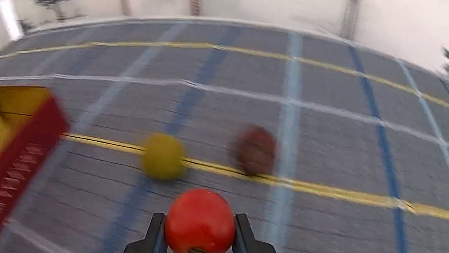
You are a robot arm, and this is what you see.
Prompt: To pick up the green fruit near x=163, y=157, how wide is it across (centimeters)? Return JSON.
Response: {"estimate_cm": 3}

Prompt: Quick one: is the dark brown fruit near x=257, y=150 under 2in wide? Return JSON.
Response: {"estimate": true}

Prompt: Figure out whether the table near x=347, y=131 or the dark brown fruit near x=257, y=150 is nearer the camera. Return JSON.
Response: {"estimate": "dark brown fruit"}

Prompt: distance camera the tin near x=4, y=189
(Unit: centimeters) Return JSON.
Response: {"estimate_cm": 17}

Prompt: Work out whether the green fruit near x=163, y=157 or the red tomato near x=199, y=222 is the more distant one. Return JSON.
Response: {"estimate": "green fruit"}

